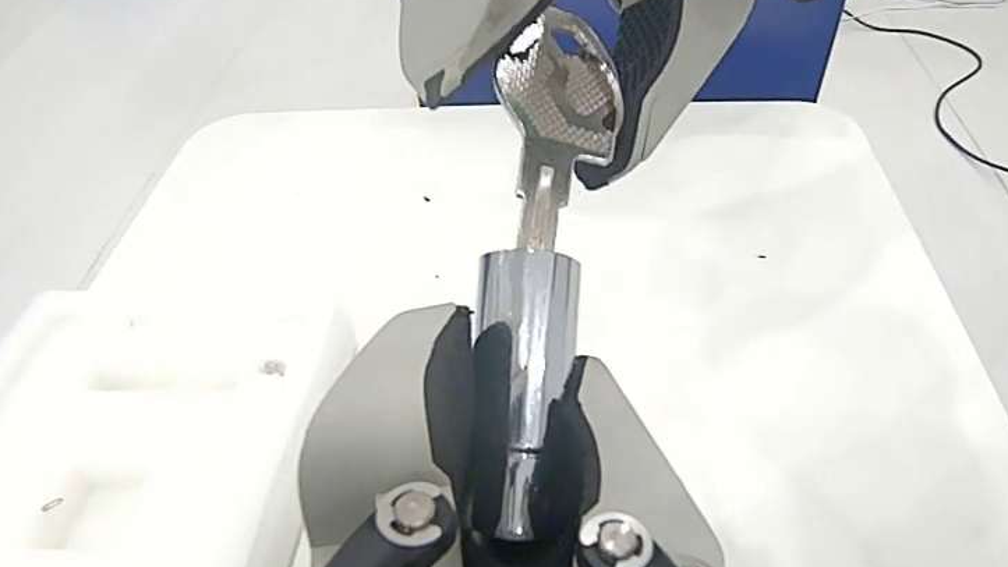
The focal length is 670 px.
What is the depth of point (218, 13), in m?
2.256
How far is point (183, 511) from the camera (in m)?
0.325
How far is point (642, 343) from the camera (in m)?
0.419
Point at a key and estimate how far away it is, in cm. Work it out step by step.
Pixel: (552, 81)
Endpoints: (522, 133), (621, 118)
Apparent span = √((621 - 522)² + (133 - 118)²) = 100 px
Physical span ≈ 2.0 cm
Depth = focal length · physical span / apparent span = 670 · 2.0 / 100 = 13.4 cm
